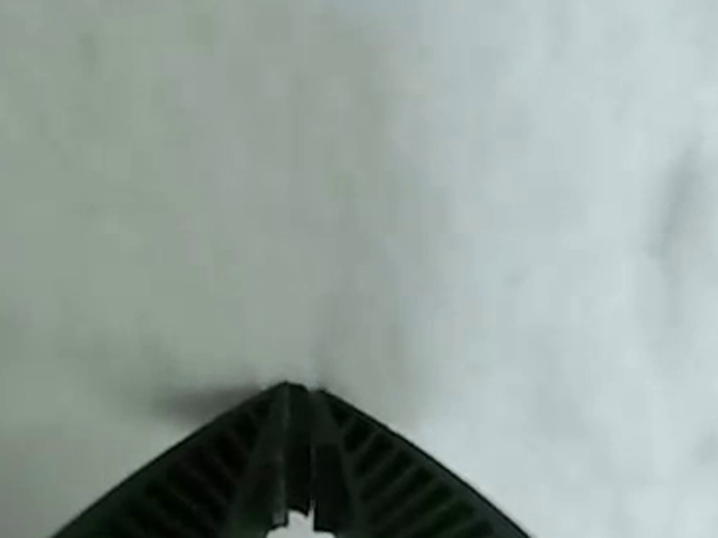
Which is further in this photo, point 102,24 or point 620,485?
point 620,485

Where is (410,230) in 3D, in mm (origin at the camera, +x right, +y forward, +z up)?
(9, 146, 6)

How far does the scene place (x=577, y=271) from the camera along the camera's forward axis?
0.490ft

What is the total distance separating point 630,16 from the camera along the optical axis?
0.139 meters

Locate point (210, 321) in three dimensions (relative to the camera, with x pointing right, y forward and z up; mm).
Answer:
(-25, 149, -9)

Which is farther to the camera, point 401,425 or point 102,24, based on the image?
point 401,425

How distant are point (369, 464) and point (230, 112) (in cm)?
6.0

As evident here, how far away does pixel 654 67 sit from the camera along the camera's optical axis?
0.463 feet

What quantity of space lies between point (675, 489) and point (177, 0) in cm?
12.0

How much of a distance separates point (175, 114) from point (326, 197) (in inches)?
1.06

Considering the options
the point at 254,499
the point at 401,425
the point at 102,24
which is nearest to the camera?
the point at 254,499

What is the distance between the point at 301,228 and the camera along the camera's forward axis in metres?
0.145

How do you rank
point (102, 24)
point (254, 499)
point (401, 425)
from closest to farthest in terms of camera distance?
point (254, 499) < point (102, 24) < point (401, 425)

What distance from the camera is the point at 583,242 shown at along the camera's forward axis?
14.8 centimetres

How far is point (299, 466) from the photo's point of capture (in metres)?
0.125

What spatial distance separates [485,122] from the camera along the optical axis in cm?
14.2

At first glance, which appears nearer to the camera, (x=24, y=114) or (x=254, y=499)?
(x=254, y=499)

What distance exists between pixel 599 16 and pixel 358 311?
60 millimetres

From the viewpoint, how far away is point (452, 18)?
137mm

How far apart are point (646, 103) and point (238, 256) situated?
70 millimetres

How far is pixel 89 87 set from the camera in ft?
0.454

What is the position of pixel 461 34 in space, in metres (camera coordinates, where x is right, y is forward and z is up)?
(0.016, 0.138, 0.036)

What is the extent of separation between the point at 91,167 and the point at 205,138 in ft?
0.062
